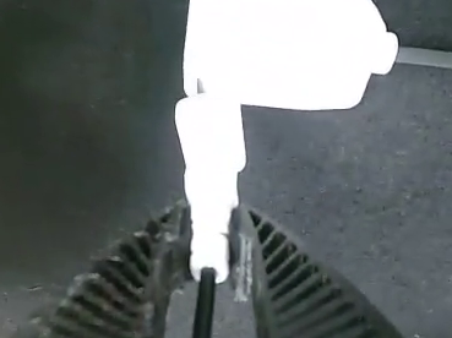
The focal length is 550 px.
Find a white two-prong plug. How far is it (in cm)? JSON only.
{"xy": [210, 163], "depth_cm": 13.0}
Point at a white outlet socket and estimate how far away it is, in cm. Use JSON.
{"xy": [283, 41], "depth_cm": 13.8}
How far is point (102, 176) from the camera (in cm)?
19.1
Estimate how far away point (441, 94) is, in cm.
16.6
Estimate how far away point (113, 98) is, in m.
0.171
